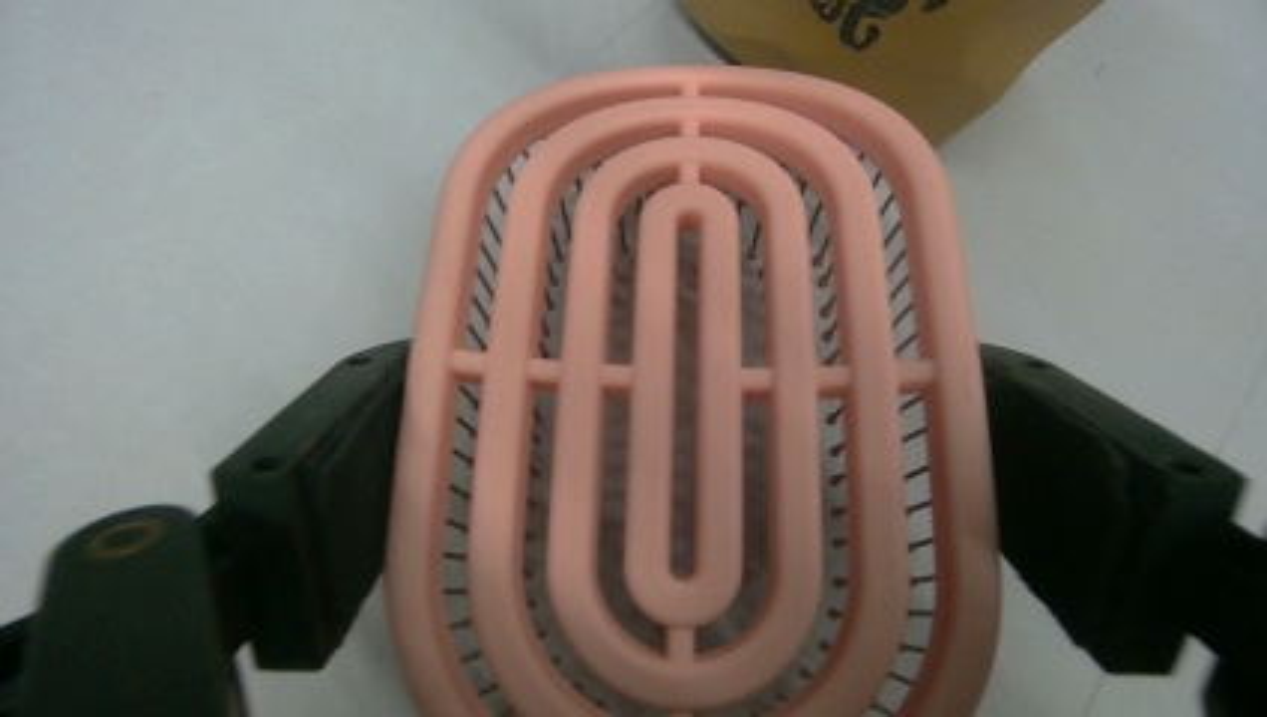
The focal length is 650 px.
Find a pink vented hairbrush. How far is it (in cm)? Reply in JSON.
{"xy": [682, 213], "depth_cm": 8.5}
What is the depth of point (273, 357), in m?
0.117
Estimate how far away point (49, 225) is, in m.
0.121
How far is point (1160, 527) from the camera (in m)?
0.060
